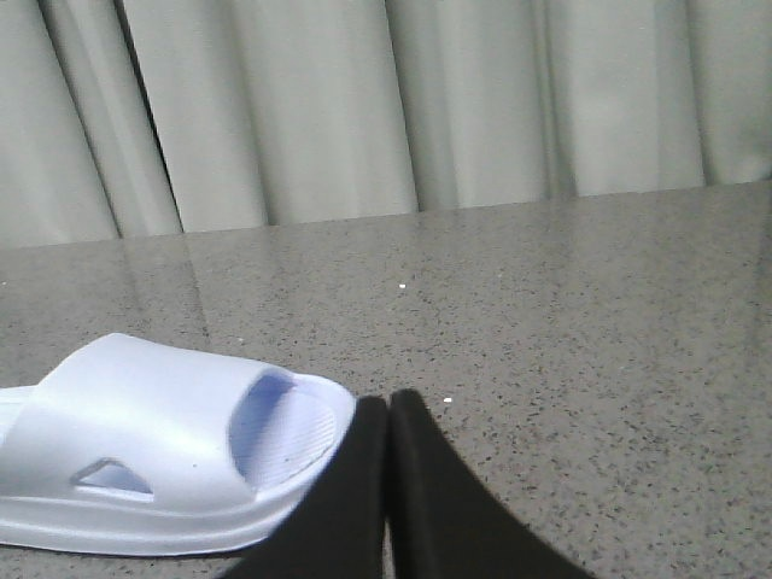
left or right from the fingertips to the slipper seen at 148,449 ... Left
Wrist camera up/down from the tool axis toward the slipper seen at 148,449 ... Down
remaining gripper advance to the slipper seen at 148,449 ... 8.6 centimeters
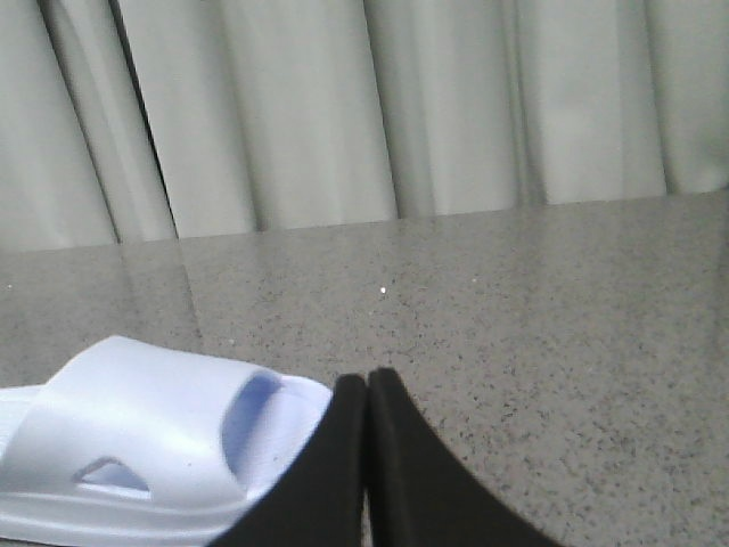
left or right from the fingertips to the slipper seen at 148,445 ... Left
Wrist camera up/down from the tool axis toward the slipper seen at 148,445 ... Down
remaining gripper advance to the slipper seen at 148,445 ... 8.6 centimeters
